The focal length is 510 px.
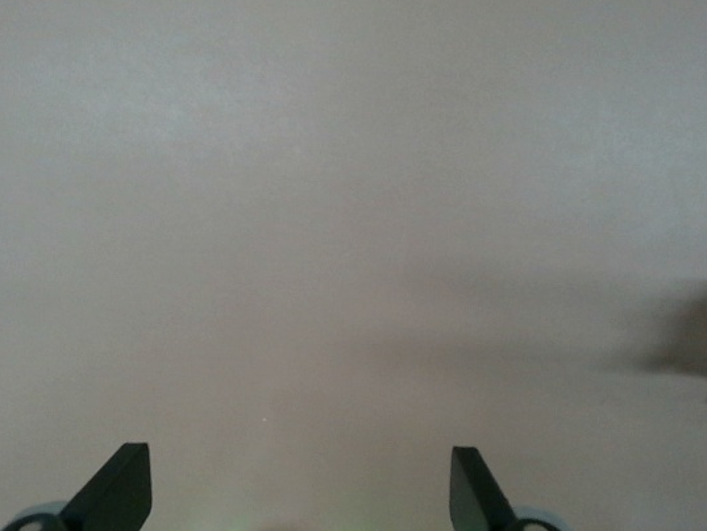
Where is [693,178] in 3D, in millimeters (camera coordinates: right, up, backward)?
(377, 96, -582)

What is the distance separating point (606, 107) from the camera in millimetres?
569

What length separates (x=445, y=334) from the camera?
610 millimetres

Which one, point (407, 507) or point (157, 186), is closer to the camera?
point (157, 186)

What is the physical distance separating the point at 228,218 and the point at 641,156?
467 millimetres

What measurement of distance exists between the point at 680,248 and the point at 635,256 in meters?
0.050

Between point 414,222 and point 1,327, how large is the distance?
0.519 meters

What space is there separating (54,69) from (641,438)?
81.5 centimetres

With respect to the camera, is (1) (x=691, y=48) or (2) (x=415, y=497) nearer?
(1) (x=691, y=48)

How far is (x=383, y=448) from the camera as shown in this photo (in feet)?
2.077

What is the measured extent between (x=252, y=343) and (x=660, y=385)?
0.496 meters

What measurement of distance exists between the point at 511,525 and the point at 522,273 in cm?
51.6

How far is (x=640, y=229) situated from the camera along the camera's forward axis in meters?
0.591

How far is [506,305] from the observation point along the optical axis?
60.5cm

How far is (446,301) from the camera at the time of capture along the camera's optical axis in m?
0.603

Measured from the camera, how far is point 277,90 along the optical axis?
0.563 m

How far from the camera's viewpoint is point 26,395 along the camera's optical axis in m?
0.621

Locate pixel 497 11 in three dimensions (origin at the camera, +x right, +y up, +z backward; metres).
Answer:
(0.150, 0.267, -0.551)

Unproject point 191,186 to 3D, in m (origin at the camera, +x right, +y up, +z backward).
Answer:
(-0.185, 0.090, -0.580)

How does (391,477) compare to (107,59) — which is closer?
(107,59)

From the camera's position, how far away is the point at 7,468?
638mm
